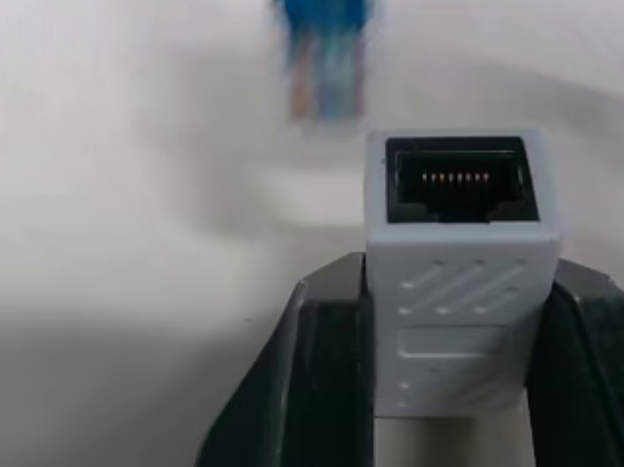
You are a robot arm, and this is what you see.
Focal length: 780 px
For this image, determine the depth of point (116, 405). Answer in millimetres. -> approx. 96 mm
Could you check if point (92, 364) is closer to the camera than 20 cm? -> yes
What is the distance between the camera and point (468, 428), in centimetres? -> approx. 9.5 cm
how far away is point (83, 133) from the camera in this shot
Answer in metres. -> approx. 0.123 m
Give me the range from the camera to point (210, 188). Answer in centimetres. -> approx. 11.6 cm
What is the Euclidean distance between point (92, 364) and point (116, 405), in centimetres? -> approx. 0.7 cm
